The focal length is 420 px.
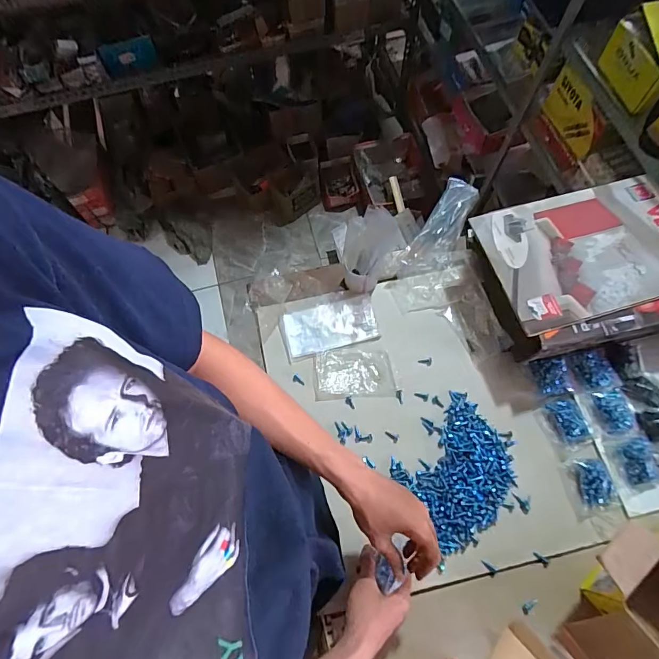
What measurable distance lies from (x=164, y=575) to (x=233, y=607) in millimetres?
68

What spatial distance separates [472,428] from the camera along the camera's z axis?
645mm

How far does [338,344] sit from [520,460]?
333 millimetres

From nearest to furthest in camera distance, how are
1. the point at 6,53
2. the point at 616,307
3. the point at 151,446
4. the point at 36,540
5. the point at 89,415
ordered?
1. the point at 36,540
2. the point at 89,415
3. the point at 151,446
4. the point at 616,307
5. the point at 6,53

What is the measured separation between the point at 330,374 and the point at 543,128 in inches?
38.38

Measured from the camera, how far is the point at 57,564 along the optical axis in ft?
0.554

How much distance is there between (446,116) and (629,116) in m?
0.746

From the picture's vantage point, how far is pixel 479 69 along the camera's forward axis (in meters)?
1.450

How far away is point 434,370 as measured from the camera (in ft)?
2.257

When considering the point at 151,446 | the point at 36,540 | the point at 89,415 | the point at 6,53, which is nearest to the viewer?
the point at 36,540

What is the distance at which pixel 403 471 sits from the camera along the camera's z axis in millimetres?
629

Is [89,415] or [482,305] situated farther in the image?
[482,305]

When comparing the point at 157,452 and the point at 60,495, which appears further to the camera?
the point at 157,452

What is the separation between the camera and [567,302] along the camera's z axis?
61.4cm

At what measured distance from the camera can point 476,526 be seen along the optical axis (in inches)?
23.49

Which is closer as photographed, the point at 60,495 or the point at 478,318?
the point at 60,495

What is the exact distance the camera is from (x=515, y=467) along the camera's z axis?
2.063 feet

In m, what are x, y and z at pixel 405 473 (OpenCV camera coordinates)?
(0.114, 0.216, 0.627)

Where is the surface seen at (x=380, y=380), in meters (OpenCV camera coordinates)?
(0.084, 0.083, 0.682)

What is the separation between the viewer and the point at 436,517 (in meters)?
0.598

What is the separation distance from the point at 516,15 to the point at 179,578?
1.581m

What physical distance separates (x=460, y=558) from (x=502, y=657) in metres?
0.116

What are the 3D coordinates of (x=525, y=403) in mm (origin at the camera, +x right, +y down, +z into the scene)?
(309, 116, 659)
